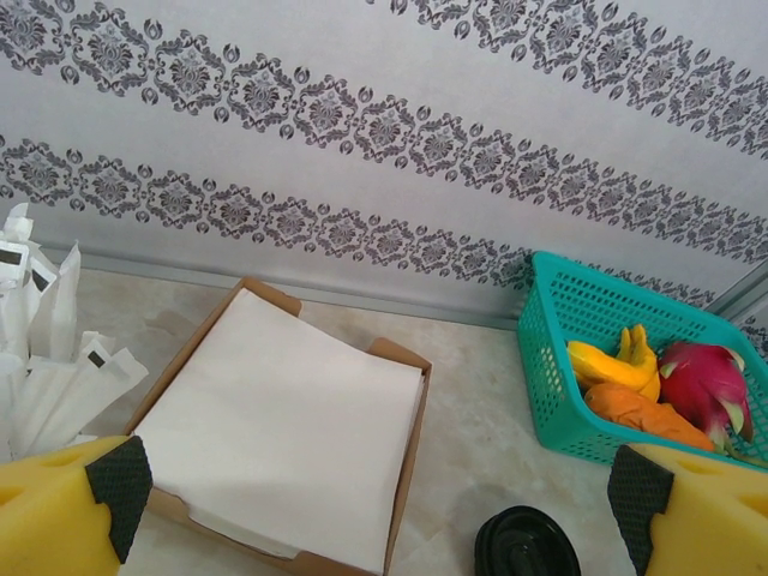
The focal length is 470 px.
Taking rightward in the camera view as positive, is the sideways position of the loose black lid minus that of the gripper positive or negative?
positive
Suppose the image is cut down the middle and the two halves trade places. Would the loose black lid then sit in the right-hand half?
no
